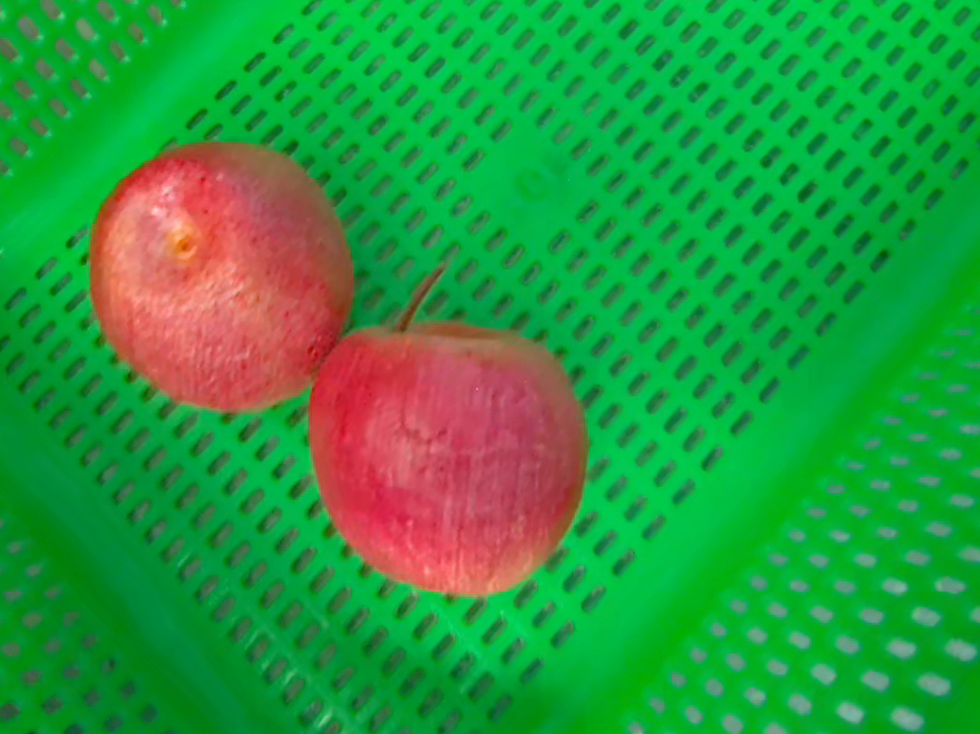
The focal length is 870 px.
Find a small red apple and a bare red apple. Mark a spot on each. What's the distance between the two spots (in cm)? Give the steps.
Small red apple: pixel (443, 405), depth ≈ 17.8 cm
Bare red apple: pixel (219, 232), depth ≈ 18.6 cm
Offset in the image plane ≈ 5.8 cm
Depth offset = 18.6 − 17.8 = 0.8 cm
Straight-line distance = √(offset in the image plane² + depth offset²) = √(5.8² + 0.8²) = 5.9 cm
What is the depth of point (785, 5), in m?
0.258
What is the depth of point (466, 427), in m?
0.177
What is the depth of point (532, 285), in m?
0.243
